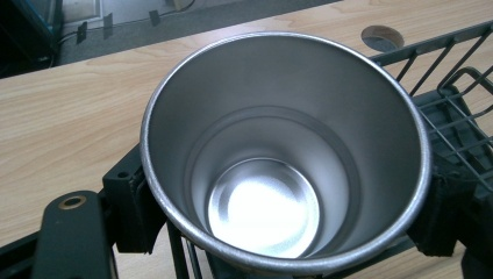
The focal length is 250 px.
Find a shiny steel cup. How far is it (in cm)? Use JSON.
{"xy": [285, 145], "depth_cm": 10.5}
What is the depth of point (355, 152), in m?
0.09
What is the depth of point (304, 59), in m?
0.08
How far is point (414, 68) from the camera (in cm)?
27.5
